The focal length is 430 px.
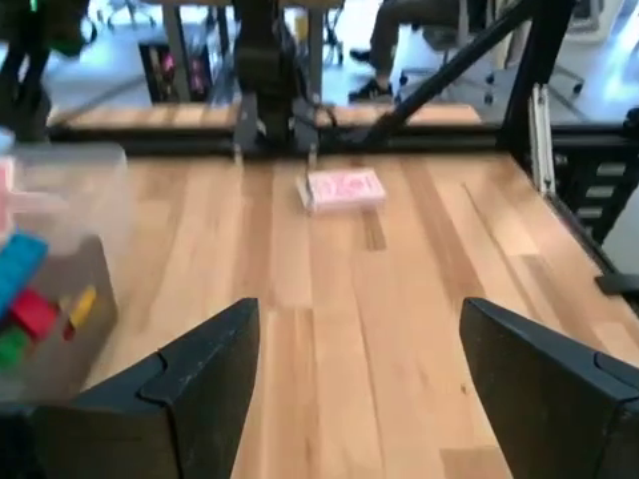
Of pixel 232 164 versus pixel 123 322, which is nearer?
pixel 123 322

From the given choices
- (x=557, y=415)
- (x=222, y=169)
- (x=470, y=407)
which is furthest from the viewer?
(x=222, y=169)

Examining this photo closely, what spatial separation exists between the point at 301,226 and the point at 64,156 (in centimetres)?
28.3

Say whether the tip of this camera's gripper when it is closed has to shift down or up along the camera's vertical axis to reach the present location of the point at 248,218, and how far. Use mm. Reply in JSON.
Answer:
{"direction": "up", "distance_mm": 45}

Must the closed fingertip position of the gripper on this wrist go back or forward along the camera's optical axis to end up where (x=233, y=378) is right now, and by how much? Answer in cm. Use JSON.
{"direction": "back", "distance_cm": 2.6}

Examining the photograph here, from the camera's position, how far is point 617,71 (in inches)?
130.42

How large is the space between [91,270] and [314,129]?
39.9 cm

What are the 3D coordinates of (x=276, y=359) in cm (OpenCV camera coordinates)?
(-3.8, 10.5, 37.7)

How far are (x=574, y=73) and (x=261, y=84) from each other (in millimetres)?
3504

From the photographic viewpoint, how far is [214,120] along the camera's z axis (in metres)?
0.729

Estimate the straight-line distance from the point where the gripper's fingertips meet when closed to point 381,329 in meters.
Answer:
0.305

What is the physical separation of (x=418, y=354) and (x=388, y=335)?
0.106ft

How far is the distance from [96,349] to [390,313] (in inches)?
10.48

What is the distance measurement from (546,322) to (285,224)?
302mm

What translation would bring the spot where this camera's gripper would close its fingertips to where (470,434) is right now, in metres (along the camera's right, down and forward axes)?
(0.104, 0.129, 0.216)

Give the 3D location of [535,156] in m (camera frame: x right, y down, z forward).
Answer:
(0.306, -0.118, 0.601)

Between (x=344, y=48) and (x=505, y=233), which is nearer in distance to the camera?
(x=505, y=233)

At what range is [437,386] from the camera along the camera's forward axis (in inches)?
14.08

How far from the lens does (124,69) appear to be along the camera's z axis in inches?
131.21

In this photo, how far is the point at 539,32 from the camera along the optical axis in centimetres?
55.5

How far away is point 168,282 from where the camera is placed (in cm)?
44.8

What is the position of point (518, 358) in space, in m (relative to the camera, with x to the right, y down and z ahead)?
(0.038, 0.022, 0.080)

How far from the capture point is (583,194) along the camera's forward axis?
0.704 meters

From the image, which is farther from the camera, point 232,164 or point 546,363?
point 232,164

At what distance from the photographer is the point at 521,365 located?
3.11 inches

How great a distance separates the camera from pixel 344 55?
11.037 ft

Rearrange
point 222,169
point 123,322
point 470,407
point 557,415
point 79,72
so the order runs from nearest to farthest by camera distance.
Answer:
point 557,415
point 470,407
point 123,322
point 222,169
point 79,72
